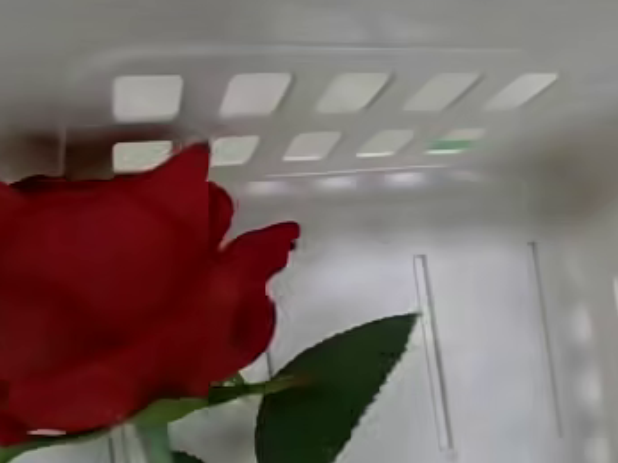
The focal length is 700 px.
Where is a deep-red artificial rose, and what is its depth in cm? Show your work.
Position in the image: (45, 301)
Edge pixels: (109, 180), (139, 407)
Size in the image = √((139 - 109)² + (407 - 180)²) = 229 px
True size ≈ 5.1 cm
Distance from the camera = focal length · true size / size in the image = 700 · 5.1 / 229 = 15.6 cm
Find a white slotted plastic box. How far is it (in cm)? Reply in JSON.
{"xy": [593, 207], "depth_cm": 26.9}
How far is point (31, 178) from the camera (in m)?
0.166
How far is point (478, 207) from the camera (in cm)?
26.3
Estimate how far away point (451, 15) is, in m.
0.148
